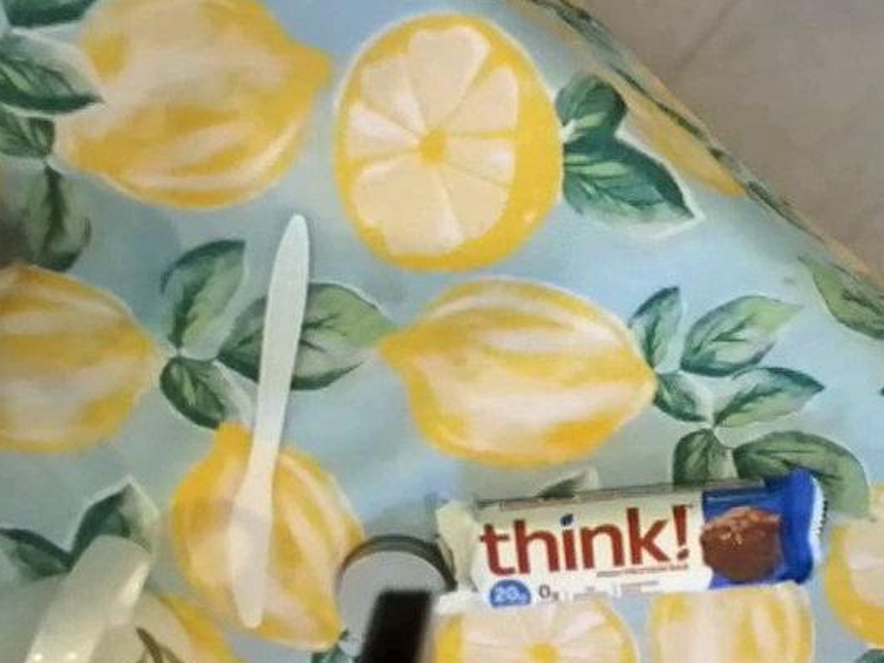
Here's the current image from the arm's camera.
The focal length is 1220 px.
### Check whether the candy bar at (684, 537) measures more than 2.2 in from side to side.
nope

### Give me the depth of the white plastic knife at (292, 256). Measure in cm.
Approximately 40.1 cm.

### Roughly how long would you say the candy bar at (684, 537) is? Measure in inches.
Roughly 5.1 in.

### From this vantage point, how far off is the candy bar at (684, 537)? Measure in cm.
It's 42.1 cm away.

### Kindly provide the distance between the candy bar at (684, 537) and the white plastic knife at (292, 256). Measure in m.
About 0.163 m.

